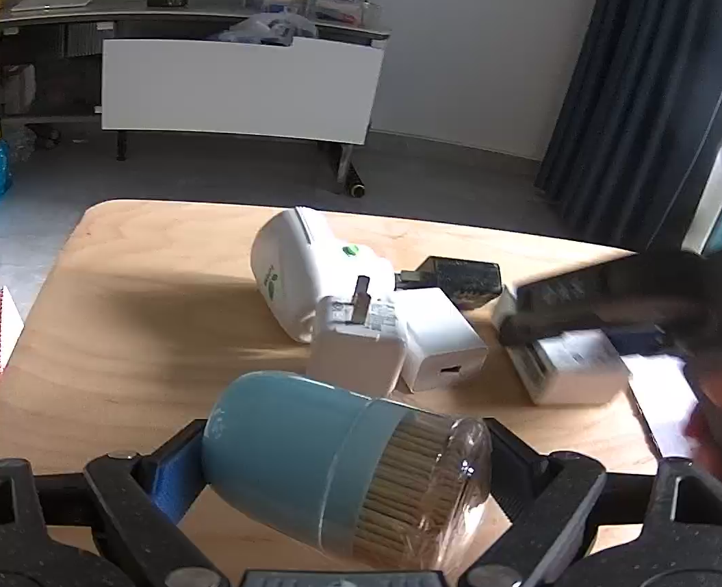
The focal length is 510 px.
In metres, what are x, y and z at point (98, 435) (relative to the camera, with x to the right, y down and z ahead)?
(-0.098, 0.052, 0.170)

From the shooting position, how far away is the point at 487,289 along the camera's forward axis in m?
0.273

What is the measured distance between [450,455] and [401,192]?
124.4 centimetres

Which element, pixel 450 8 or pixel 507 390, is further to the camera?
pixel 450 8

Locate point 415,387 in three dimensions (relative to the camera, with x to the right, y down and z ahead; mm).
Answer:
(24, 42, 226)

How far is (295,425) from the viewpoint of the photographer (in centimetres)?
11.4

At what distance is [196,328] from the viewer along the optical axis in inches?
9.16

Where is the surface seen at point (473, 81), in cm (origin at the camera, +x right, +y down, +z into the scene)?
(33.2, -62.5, 140.3)

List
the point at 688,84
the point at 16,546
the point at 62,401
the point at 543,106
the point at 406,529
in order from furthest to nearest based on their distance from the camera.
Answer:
the point at 543,106 → the point at 688,84 → the point at 62,401 → the point at 406,529 → the point at 16,546

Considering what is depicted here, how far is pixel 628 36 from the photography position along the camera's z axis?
3.578ft

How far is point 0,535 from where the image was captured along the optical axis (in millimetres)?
58

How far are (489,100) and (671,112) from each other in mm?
581

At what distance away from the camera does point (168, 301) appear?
24.5 centimetres

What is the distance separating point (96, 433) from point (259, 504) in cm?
9.6

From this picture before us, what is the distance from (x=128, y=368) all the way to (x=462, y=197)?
4.136ft

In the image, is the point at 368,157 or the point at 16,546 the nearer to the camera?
the point at 16,546

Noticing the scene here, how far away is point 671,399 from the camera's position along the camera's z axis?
0.257m

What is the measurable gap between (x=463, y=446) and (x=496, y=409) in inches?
5.18

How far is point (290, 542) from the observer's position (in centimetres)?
15.2

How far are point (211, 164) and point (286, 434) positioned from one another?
1.296m

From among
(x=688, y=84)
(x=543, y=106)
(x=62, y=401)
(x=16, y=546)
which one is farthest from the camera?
(x=543, y=106)

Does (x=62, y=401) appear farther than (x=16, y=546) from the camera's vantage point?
Yes

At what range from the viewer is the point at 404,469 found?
10.3cm
